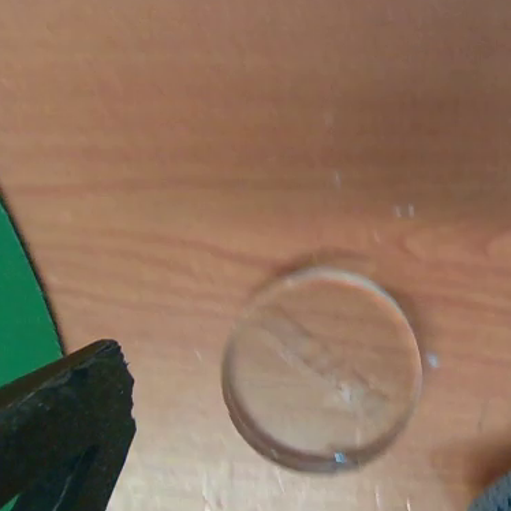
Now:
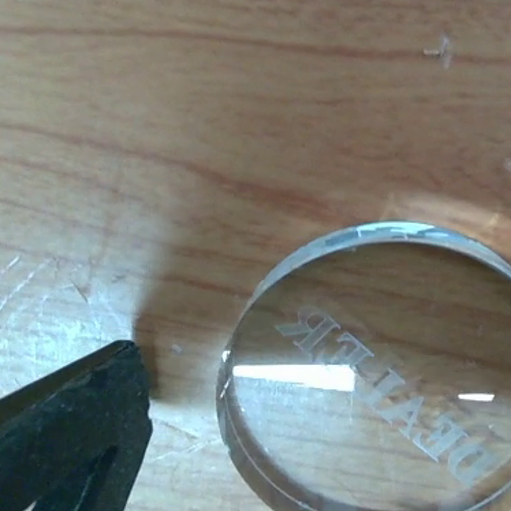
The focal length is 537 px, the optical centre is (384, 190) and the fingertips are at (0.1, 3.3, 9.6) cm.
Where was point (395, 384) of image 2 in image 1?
[323, 364]
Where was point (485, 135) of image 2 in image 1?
[362, 221]
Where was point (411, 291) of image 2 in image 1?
[330, 308]
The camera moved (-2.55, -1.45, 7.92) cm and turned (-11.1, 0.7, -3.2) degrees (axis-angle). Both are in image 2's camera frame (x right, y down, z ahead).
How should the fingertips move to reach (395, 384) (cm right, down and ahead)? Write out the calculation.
In image 1: (323, 364)
Lens distortion: small
Without the rotation = (323, 364) rotated by (11.1, -0.7, 3.2) degrees = (313, 251)
Disparity in y = 251 - 384 = -133 px
Pixels from centre = 251 - 190 = 61 px
Depth = (focal length * move down - pixels from centre * move ahead) / disparity = (537 * (-1.45) - 61 * 7.92) / (-133) = (-778.65 - 483.12) / (-133) = -1261.77 / (-133) = 9.5 cm
Right of the camera = (x - centre x) * depth / focal length = (395 - 384) * 9.5 / 537 = 0.2 cm
Down from the camera = (y - centre y) * depth / focal length = (384 - 190) * 9.5 / 537 = 3.4 cm
Offset = (right, down, depth) - fingertips = (0.2, 3.4, 9.5) - (0.1, 3.3, 9.6) = (0.1, 0.1, -0.1) cm
Between the fingers? yes
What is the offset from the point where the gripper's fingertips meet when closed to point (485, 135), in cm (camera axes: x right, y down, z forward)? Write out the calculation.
In image 1: (362, 221)
Lens distortion: small
Without the rotation = (362, 221) rotated by (11.1, -0.7, 3.2) degrees = (356, 115)
Disparity in x = 356 - 485 = -129 px
Pixels from centre = 356 - 384 = -28 px
Depth = (focal length * move right - pixels from centre * move ahead) / disparity = (537 * (-2.55) - (-28) * 7.92) / (-129) = (-1369.35 - (-221.76)) / (-129) = -1147.59 / (-129) = 8.9 cm
Right of the camera = (x - centre x) * depth / focal length = (485 - 384) * 8.9 / 537 = 1.7 cm
Down from the camera = (y - centre y) * depth / focal length = (135 - 190) * 8.9 / 537 = -0.9 cm
Offset = (right, down, depth) - fingertips = (1.7, -0.9, 8.9) - (0.1, 3.3, 9.6) = (1.6, -4.2, -0.7) cm
Between the fingers? no
